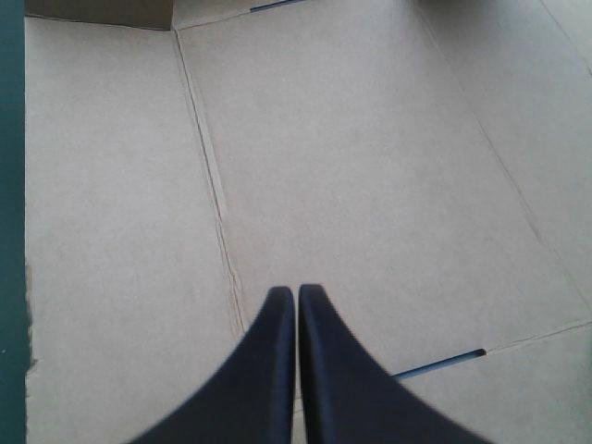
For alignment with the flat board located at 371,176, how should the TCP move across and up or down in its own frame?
Right by 2.4 inches; down by 1.4 inches.
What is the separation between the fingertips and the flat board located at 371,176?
Roughly 9.6 inches.
